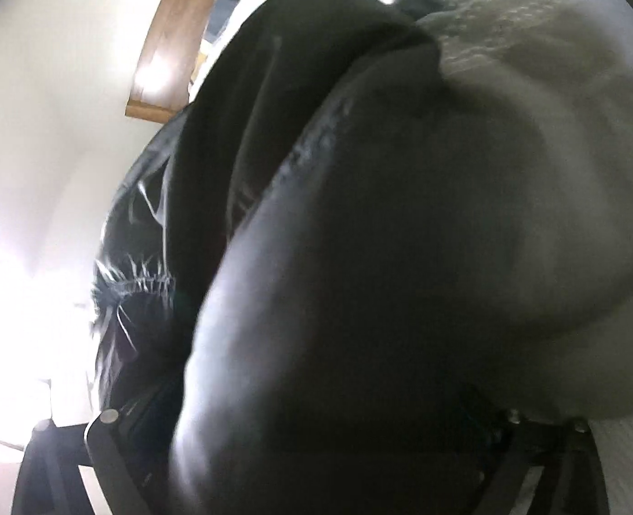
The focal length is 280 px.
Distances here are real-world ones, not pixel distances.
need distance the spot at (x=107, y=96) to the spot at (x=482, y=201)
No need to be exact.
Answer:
2056 mm
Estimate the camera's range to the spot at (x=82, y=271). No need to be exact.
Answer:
1242 mm
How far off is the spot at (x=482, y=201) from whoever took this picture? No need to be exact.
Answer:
71 mm
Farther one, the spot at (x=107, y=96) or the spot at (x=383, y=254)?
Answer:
The spot at (x=107, y=96)
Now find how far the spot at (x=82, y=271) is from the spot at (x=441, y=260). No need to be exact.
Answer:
1859 mm
